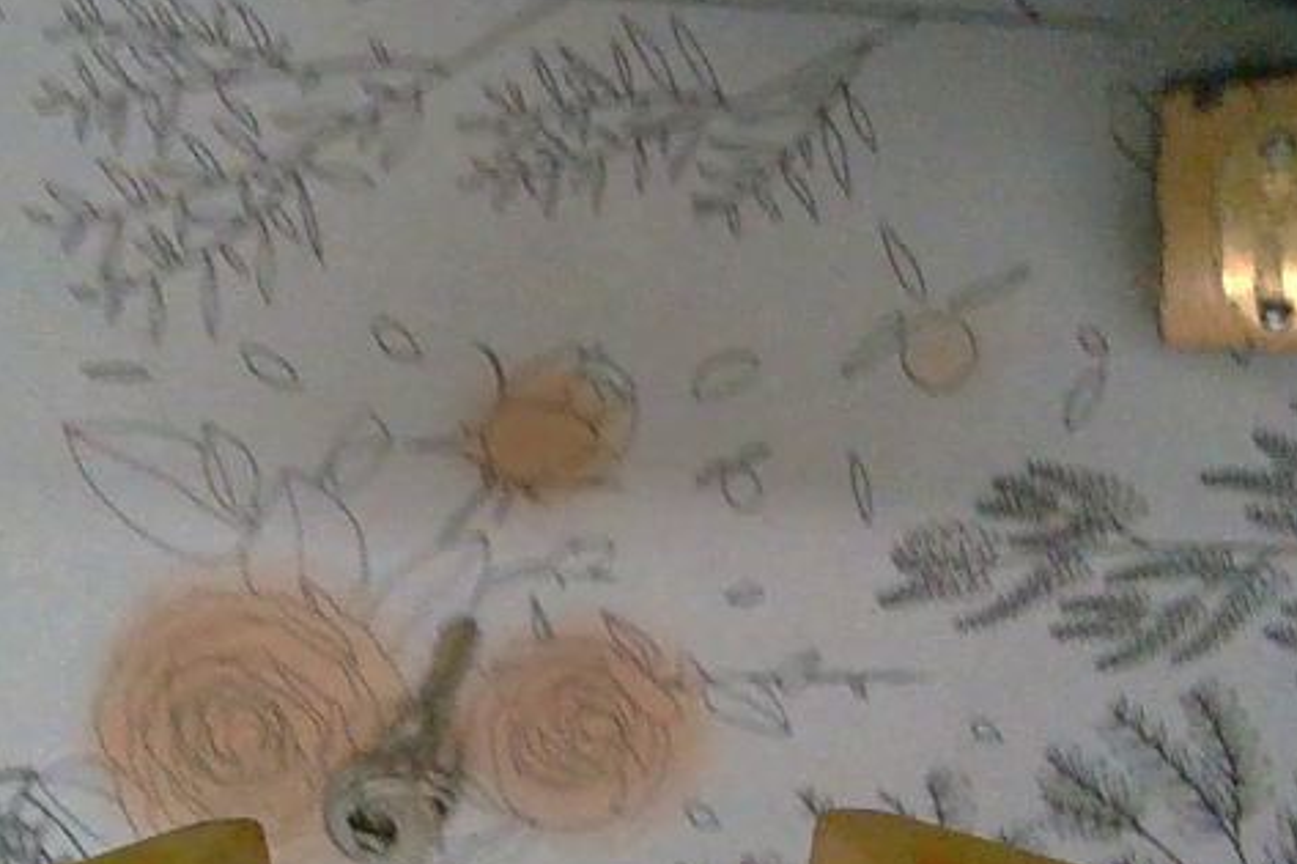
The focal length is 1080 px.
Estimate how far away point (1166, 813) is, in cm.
13.8
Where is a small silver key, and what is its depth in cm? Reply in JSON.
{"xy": [398, 780], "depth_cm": 13.8}
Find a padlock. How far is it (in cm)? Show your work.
Pixel: (1281, 209)
Opposite edges: (1276, 67), (1276, 349)
Span in pixels = 349 - 67 = 282 px
Actual span ≈ 2.9 cm
Depth = focal length × actual span / span in pixels = 1080 × 2.9 / 282 = 11.1 cm
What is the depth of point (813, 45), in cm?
12.3
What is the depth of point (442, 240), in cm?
12.7
